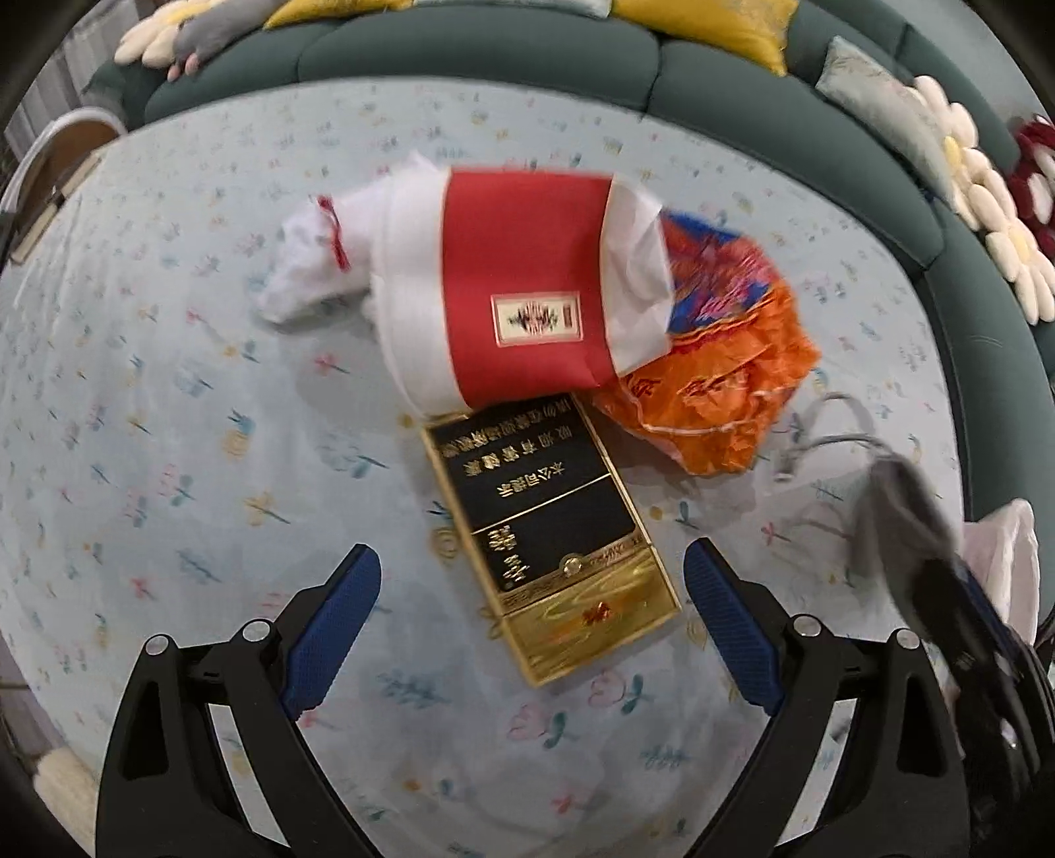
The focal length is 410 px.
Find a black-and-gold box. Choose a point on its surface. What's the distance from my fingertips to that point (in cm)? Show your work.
Where the fingertips would meet: at (528, 534), depth ≈ 13.1 cm
Black-and-gold box: at (551, 531), depth ≈ 12.4 cm
Ahead = object depth - fingertip depth = 12.4 - 13.1 = -0.7 cm
Right of the fingertips ≈ 0.7 cm
Down from the fingertips ≈ -0.3 cm
Total distance = sqrt(ahead^2 + right^2 + down^2) = sqrt((-0.7)^2 + 0.7^2 + (-0.3)^2) = 1.0 cm
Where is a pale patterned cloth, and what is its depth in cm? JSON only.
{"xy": [192, 460], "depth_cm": 12.8}
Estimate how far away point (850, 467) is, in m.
0.155
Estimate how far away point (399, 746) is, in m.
0.103
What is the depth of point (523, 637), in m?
0.112
